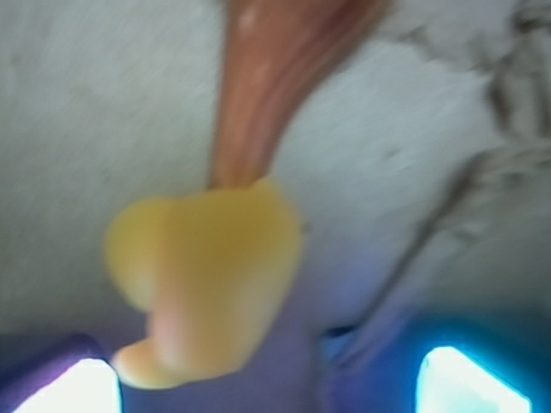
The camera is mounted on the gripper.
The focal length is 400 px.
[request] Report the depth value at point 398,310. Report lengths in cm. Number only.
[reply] 8.0
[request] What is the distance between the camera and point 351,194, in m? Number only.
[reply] 0.078
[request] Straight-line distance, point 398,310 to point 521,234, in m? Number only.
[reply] 0.028
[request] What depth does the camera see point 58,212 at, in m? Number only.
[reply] 0.076
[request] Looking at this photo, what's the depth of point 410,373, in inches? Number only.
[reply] 3.2
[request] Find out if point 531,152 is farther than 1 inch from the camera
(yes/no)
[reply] Yes.
